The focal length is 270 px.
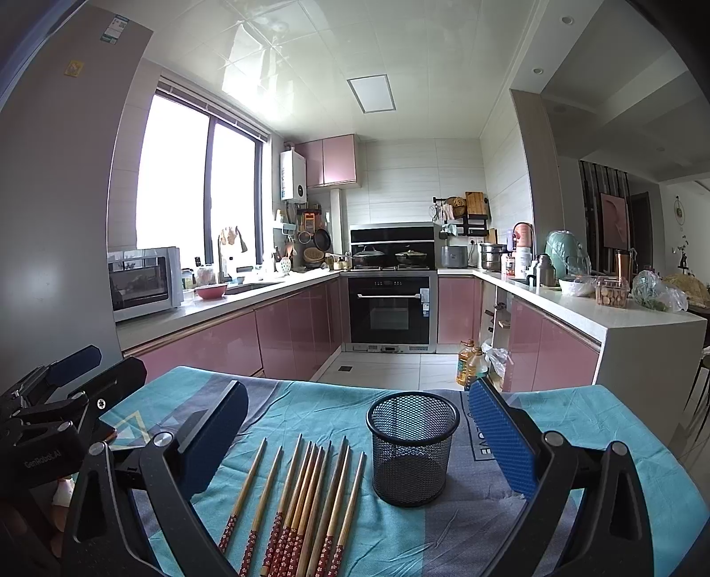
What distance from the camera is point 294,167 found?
2.479 metres

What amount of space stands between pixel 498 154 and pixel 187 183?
8.442ft

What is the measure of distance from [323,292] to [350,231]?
1.018 metres

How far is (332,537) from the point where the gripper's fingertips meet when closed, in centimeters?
18.7

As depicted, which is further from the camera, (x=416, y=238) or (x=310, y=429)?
(x=416, y=238)

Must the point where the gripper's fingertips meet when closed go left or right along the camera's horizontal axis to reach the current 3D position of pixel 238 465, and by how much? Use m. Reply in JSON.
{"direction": "left", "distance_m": 0.152}

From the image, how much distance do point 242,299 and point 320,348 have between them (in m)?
1.071

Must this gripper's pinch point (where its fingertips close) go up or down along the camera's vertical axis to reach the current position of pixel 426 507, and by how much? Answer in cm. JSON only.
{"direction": "down", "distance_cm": 16.8}

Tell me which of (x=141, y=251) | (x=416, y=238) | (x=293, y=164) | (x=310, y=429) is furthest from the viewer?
(x=416, y=238)

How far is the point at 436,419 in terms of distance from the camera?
0.850 feet

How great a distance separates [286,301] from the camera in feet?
5.242

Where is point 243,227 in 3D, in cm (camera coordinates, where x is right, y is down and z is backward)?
(-100.9, -71.8, -222.8)

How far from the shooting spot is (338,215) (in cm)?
296.2

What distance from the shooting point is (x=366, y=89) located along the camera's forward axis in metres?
1.653

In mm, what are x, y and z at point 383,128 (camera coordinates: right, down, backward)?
(289, -1876, -2419)

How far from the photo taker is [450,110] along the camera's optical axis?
1.917 m

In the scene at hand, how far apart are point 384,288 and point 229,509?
235.8 centimetres

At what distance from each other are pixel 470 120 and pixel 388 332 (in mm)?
2312

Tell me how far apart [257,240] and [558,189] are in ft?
8.527

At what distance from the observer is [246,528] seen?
0.186m

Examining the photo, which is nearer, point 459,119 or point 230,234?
point 230,234

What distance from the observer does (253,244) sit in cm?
239.3

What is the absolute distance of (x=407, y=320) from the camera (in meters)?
2.520

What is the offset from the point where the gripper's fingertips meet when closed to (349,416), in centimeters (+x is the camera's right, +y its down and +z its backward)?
(-1.2, 13.4, -27.2)

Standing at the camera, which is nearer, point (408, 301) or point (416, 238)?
point (408, 301)

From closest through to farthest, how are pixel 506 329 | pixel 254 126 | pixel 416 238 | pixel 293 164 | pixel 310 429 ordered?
pixel 310 429 → pixel 506 329 → pixel 254 126 → pixel 293 164 → pixel 416 238

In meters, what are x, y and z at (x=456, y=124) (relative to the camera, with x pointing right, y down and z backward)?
(1.039, -1.881, -2.214)
